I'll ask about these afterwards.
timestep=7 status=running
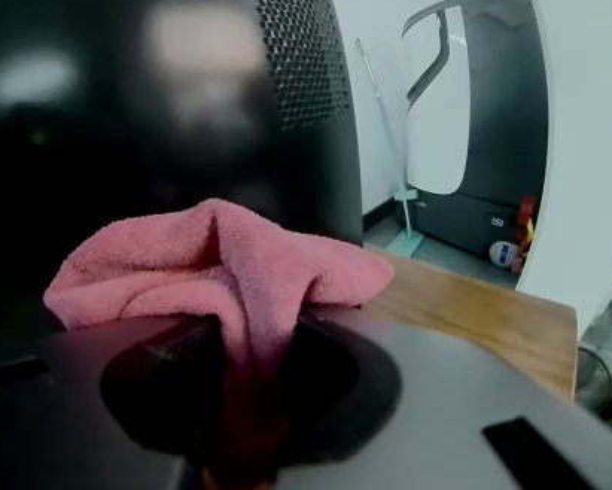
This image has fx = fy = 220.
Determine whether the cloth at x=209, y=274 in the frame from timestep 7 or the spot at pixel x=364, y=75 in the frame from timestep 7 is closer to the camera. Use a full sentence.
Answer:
Looking at the cloth at x=209, y=274 in the frame from timestep 7 and the spot at pixel x=364, y=75 in the frame from timestep 7, what sits nearer the lens is the cloth at x=209, y=274 in the frame from timestep 7.
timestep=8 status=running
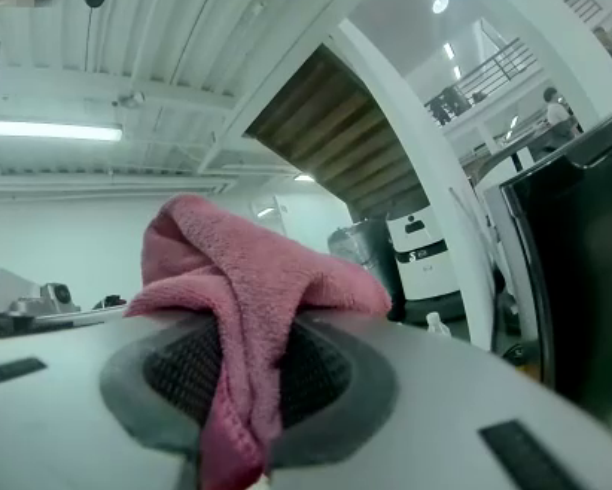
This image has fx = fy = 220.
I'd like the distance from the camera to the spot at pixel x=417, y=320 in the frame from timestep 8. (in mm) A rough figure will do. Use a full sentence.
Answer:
The spot at pixel x=417, y=320 in the frame from timestep 8 appears at a camera distance of 2017 millimeters.
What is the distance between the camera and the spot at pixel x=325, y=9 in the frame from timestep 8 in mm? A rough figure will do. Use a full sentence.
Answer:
The spot at pixel x=325, y=9 in the frame from timestep 8 sits 1037 millimeters from the camera.
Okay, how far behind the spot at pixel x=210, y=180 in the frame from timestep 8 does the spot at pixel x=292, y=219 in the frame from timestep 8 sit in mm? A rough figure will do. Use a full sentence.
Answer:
From the viewpoint, the spot at pixel x=292, y=219 in the frame from timestep 8 is farther than the spot at pixel x=210, y=180 in the frame from timestep 8 by approximately 1181 millimeters.
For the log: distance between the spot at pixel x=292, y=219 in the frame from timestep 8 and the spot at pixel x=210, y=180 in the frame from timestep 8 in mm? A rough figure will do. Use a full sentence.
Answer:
The spot at pixel x=210, y=180 in the frame from timestep 8 lies at a distance from the spot at pixel x=292, y=219 in the frame from timestep 8 of about 1659 millimeters.
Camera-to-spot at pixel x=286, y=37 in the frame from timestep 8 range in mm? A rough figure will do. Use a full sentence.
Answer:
The spot at pixel x=286, y=37 in the frame from timestep 8 lies at roughly 1245 millimeters from the camera.
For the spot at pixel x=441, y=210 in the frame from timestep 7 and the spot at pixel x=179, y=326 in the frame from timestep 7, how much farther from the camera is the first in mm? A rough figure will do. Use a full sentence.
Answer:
The depth of the spot at pixel x=441, y=210 in the frame from timestep 7 exceeds that of the spot at pixel x=179, y=326 in the frame from timestep 7 by 933 millimeters.
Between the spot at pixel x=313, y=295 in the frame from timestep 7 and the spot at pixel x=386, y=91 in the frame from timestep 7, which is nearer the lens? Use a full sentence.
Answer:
Between the spot at pixel x=386, y=91 in the frame from timestep 7 and the spot at pixel x=313, y=295 in the frame from timestep 7, the one that comes first in depth is the spot at pixel x=313, y=295 in the frame from timestep 7.
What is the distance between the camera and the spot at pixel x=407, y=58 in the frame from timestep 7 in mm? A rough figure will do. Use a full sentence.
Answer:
The scene depth at the spot at pixel x=407, y=58 in the frame from timestep 7 is 832 millimeters.
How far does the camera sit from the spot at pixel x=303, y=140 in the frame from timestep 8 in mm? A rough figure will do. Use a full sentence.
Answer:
From where the picture was taken, the spot at pixel x=303, y=140 in the frame from timestep 8 is about 2522 millimeters away.
